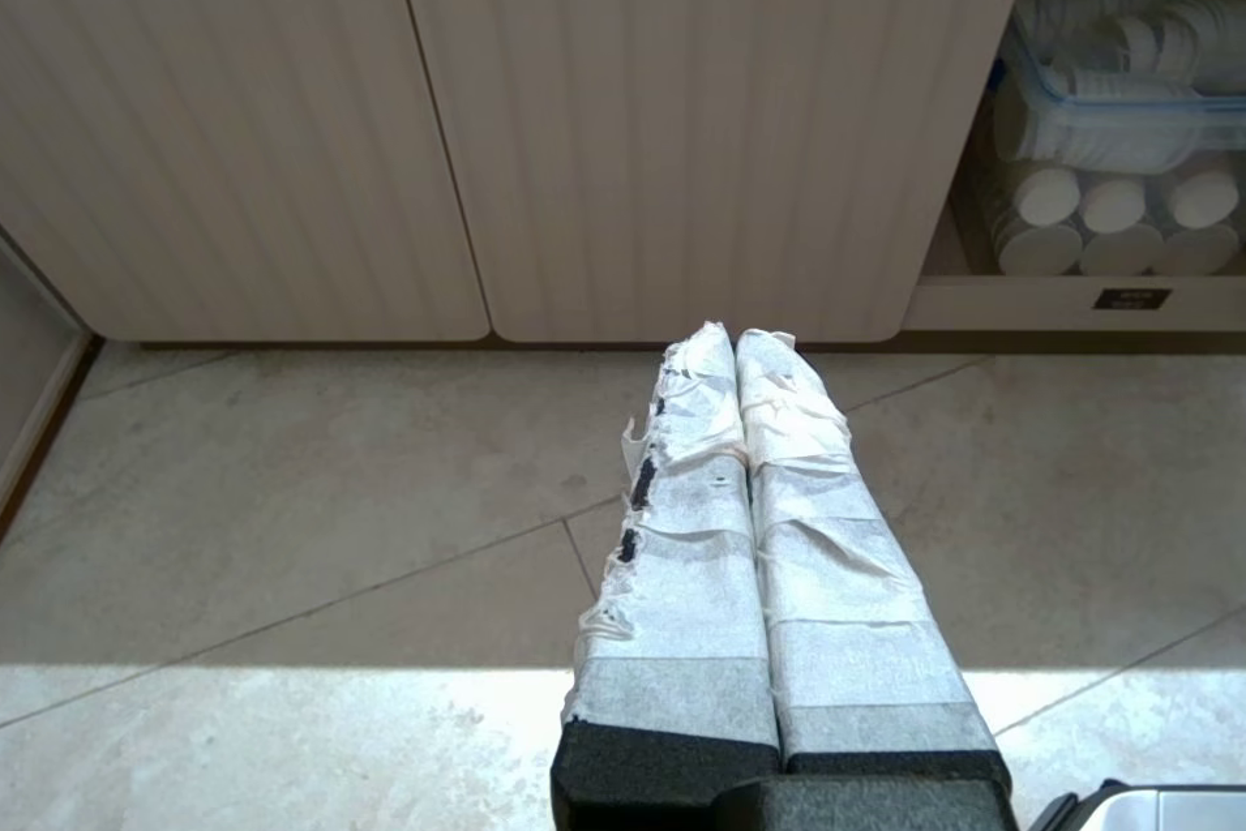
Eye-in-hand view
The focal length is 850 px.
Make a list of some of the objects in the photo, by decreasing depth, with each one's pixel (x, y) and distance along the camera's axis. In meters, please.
white paper cup: [1022, 248]; 0.874 m
white paper cup: [1134, 249]; 0.870 m
white paper cup: [1210, 249]; 0.870 m
white paper cup: [1109, 202]; 0.827 m
white paper cup: [1041, 193]; 0.818 m
white paper cup: [1202, 192]; 0.811 m
white paper cup: [1014, 129]; 0.797 m
white paper cup: [1177, 55]; 0.793 m
white paper cup: [1139, 38]; 0.791 m

